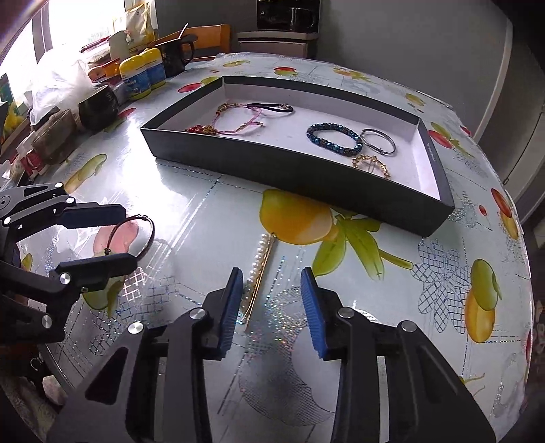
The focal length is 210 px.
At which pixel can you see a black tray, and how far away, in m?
[306,173], 0.146 m

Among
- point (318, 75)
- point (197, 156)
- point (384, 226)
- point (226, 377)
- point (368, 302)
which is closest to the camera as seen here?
point (226, 377)

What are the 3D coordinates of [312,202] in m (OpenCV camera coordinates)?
(0.034, -0.017, 0.163)

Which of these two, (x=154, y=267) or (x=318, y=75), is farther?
(x=318, y=75)

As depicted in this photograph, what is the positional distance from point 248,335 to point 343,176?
118 millimetres

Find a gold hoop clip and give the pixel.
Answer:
(371, 163)

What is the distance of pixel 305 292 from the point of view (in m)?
0.105

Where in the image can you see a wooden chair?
[204,37]

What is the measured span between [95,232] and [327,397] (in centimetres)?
22.5

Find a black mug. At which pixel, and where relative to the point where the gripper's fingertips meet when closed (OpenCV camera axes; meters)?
[173, 55], offset (-0.265, -0.498, 0.260)

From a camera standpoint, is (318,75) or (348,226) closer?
(348,226)

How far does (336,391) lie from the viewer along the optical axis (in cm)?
8.6

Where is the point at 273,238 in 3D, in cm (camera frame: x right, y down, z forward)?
(0.2, 1.0, 14.3)

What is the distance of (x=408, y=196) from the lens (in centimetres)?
12.1

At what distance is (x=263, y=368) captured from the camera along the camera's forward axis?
96 millimetres

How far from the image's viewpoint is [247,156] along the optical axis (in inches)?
6.08

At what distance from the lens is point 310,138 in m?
0.204

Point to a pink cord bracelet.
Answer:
[238,119]

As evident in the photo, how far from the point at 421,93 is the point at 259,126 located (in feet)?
1.852

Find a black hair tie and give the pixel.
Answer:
[272, 107]

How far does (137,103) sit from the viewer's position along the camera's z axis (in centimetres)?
33.4

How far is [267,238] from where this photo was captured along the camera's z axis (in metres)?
0.143

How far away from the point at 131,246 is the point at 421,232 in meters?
0.235
